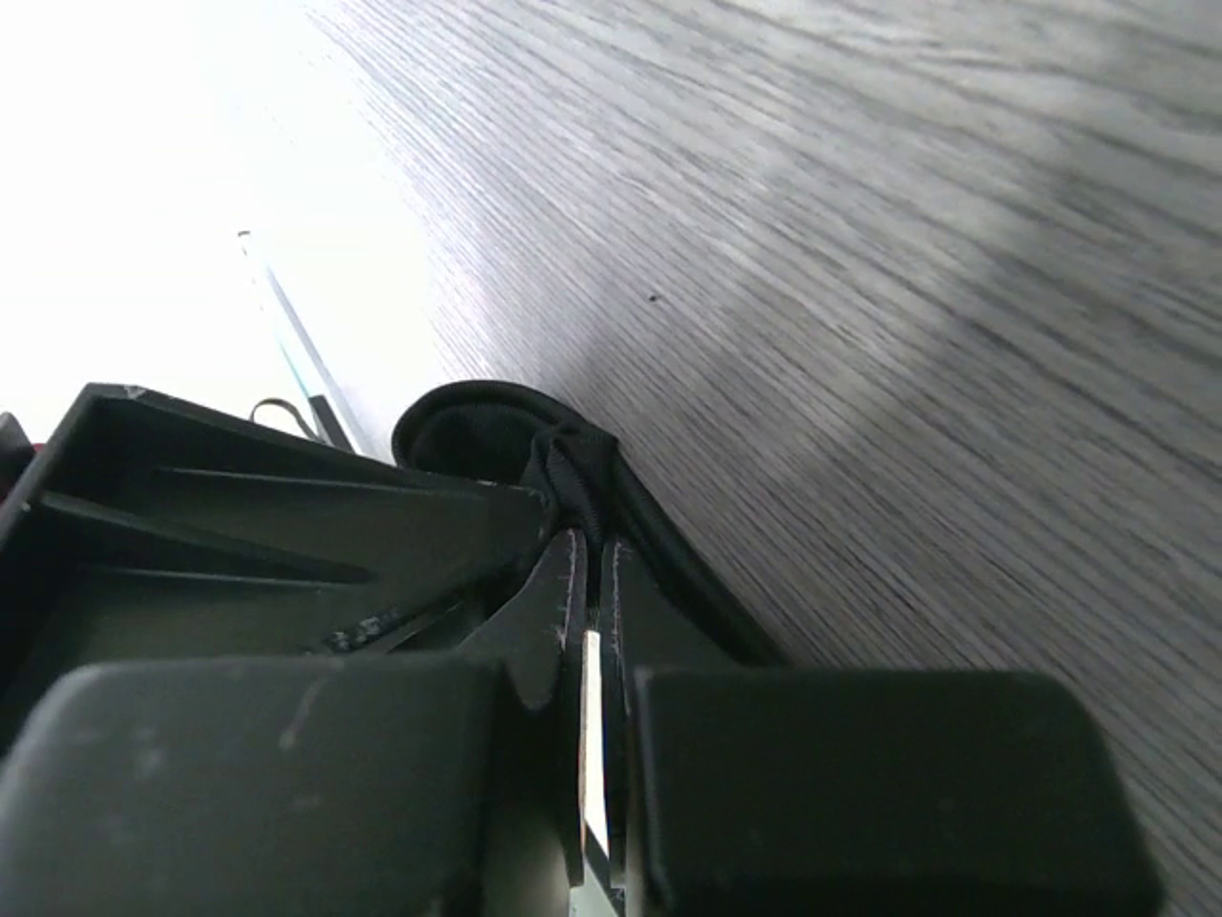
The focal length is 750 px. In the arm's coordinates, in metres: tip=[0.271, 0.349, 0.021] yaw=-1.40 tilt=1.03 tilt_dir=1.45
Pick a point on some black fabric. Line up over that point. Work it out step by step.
Black fabric: at (482, 430)
Going straight down, the gripper lands at: (599, 547)
Offset right in the picture ≈ -0.037 m
Offset up in the picture ≈ 0.009 m
Picture right, in the arm's axes = (cos(yaw), sin(yaw)) = (cos(-1.40), sin(-1.40)) = (0.170, -0.985)
Picture up, in the arm's axes = (-sin(yaw), cos(yaw)) = (0.985, 0.170)
Move = offset right × picture right + offset up × picture up = -0.037 × (0.170, -0.985) + 0.009 × (0.985, 0.170) = (0.003, 0.038) m
Target = tip + move = (0.271, 0.349) + (0.003, 0.038) = (0.274, 0.387) m
Distance to move = √(0.003² + 0.038²) = 0.038 m
Already lined up (within 0.02 m)? 0.038 ≥ 0.02, so no
